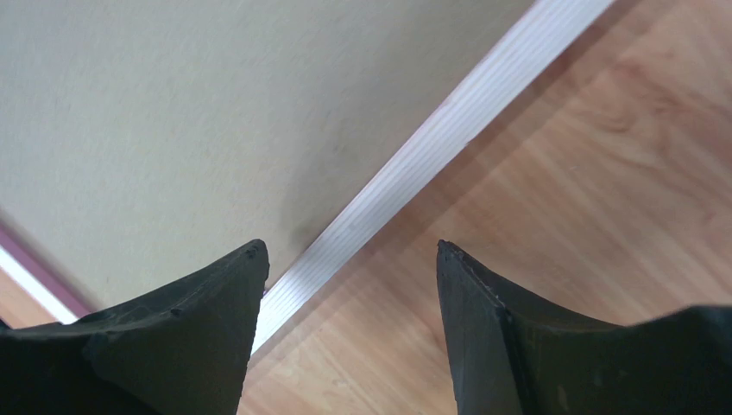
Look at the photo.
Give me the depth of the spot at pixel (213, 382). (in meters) Roughly 0.098 meters.
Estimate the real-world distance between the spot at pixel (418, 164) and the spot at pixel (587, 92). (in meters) Roughly 0.062 meters.
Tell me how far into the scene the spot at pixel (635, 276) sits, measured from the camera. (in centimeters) Looks like 13.7 centimeters.
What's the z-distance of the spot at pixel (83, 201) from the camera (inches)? 8.2 inches, roughly.
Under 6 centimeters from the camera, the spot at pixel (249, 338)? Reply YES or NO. NO.
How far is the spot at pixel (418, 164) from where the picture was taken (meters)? 0.143 meters or so.
